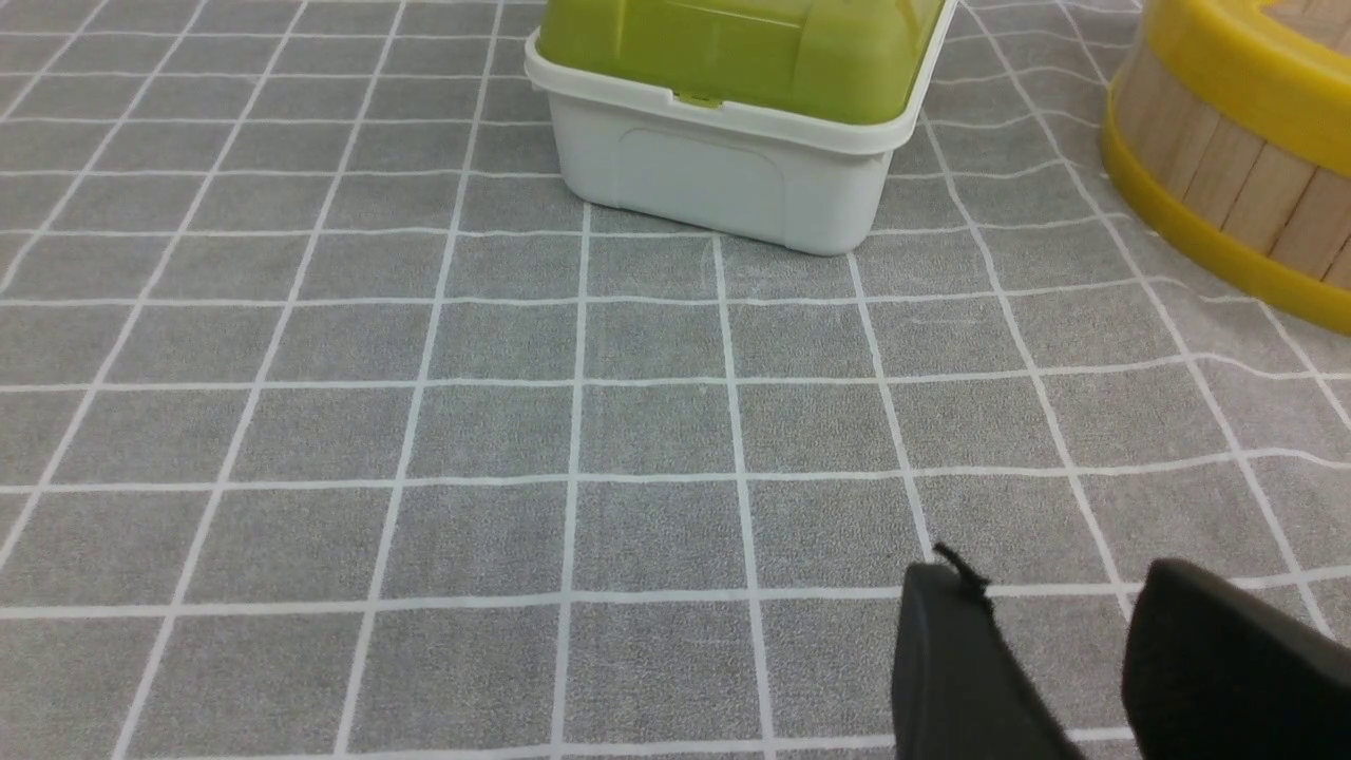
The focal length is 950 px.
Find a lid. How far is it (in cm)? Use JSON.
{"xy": [818, 59], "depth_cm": 30.2}
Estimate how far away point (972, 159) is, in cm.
42.6
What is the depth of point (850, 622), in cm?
24.8
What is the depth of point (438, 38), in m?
0.503
